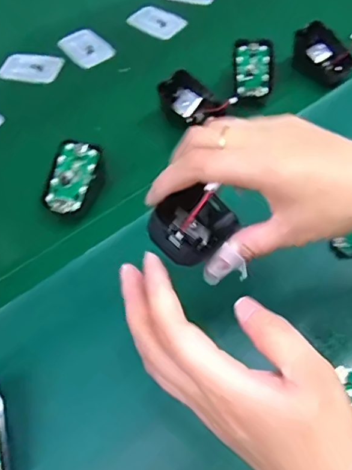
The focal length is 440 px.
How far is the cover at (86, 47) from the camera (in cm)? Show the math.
Endpoints: (57, 43), (115, 53)
Real span ≈ 7.1 cm
Apparent span = √((115 − 57)² + (53 − 43)²) = 59 px
Distance = focal length × real span ÷ apparent span = 440 × 7.1 ÷ 59 = 52.9 cm
